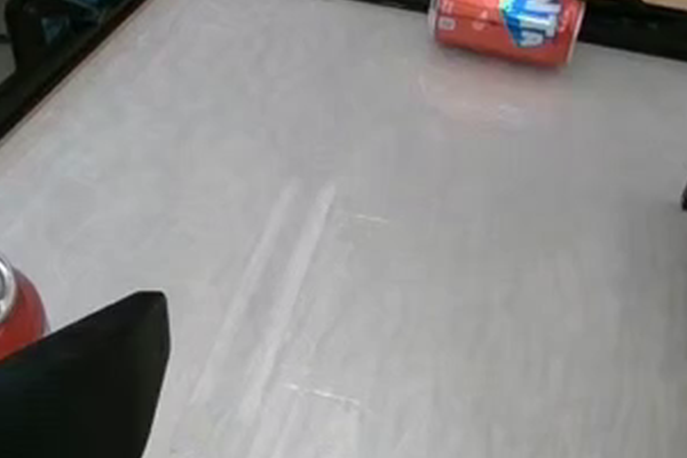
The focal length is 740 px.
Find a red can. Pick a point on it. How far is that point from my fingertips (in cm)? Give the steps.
Where the fingertips would meet: at (428, 322), depth ≈ 11.0 cm
Red can: at (502, 17), depth ≈ 60.1 cm
Ahead = object depth - fingertip depth = 60.1 - 11.0 = 49.1 cm
Right of the fingertips ≈ 10.6 cm
Down from the fingertips ≈ -16.1 cm
Distance = sqrt(ahead^2 + right^2 + down^2) = sqrt(49.1^2 + 10.6^2 + (-16.1)^2) = 52.7 cm
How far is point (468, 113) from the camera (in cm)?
57.5
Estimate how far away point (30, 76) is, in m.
0.544
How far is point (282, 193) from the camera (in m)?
0.488
